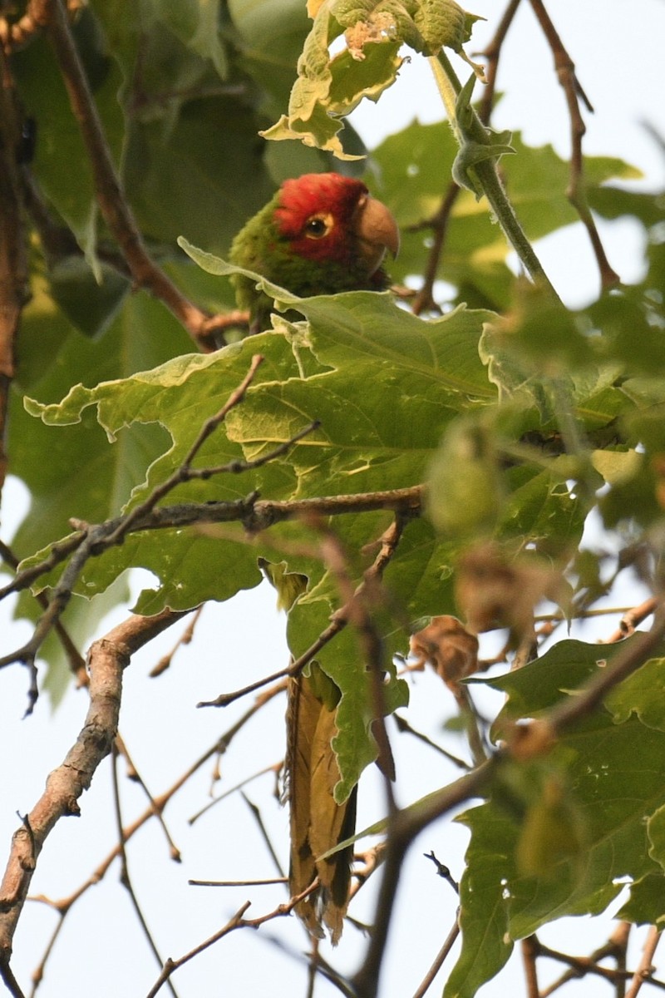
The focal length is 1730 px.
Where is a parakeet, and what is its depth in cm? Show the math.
Location: (314, 264)
Opposite edges: (314, 174), (314, 934)
Size in the image = 934 − 174 = 760 px
Physical size ≈ 30.0 cm
Depth = focal length × physical size ÷ size in the image = 1730 × 30.0 ÷ 760 = 68.3 cm
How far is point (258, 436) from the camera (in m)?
0.44
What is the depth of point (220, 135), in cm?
64.2
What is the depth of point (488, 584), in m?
0.33
